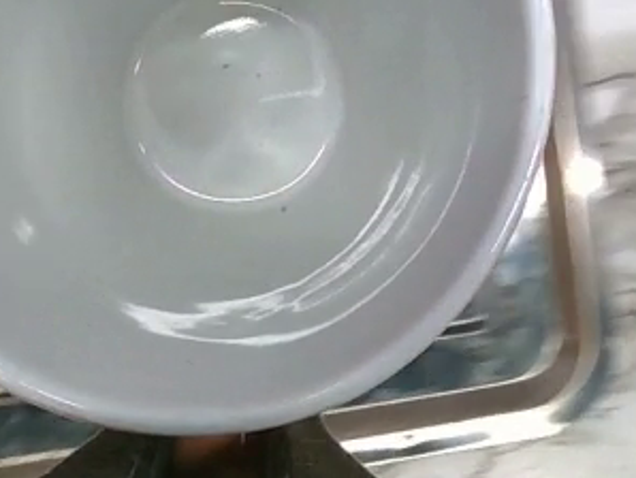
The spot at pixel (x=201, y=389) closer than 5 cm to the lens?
No
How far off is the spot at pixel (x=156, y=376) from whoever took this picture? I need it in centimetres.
9.9
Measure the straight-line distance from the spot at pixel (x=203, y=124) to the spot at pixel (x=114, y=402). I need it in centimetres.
6.2
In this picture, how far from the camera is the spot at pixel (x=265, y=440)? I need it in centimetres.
10.9
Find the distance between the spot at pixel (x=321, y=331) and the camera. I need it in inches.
4.2
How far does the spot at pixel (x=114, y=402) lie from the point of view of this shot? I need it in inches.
3.7
